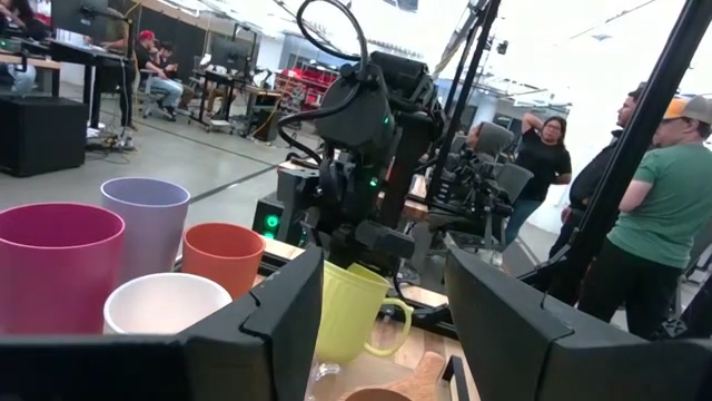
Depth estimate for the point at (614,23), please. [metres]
The camera is 4.209 m from the point at (614,23).
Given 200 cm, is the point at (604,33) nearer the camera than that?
No
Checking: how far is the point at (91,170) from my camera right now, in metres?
It's 3.201 m away.
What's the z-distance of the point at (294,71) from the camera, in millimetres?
It's about 5468 mm away.
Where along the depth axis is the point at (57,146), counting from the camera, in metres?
Roughly 2.974 m from the viewpoint.
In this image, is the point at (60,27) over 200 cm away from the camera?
Yes
